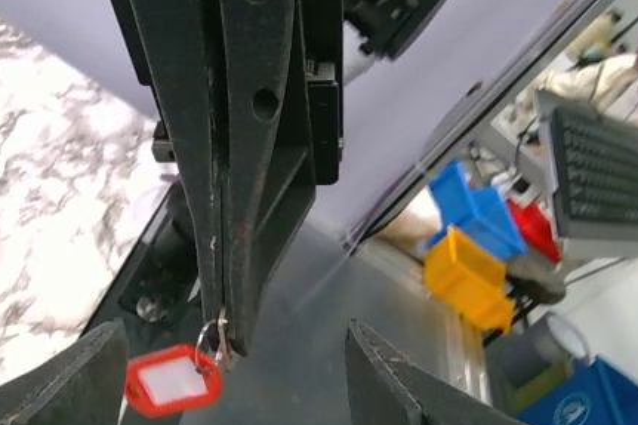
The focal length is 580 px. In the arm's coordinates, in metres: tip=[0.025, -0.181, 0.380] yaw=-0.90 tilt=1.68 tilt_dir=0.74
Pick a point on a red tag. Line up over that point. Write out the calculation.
Red tag: at (172, 381)
Going straight down, the gripper lands: below the image
Gap right in the image: about 0.003 m
Gap up in the image: about 0.015 m
Image right, in the arm's axes = (cos(yaw), sin(yaw)) = (cos(-0.90), sin(-0.90)) = (0.622, -0.783)
Image up, in the arm's axes = (-sin(yaw), cos(yaw)) = (0.783, 0.622)
Move = gap right * image right + gap up * image up = 0.003 * (0.622, -0.783) + 0.015 * (0.783, 0.622) = (0.014, 0.007) m
Goal = tip + move = (0.025, -0.181) + (0.014, 0.007) = (0.039, -0.174) m
Distance to move = sqrt(0.014^2 + 0.007^2) = 0.016 m
Lined up already (within 0.02 m)? 0.016 < 0.02, so yes
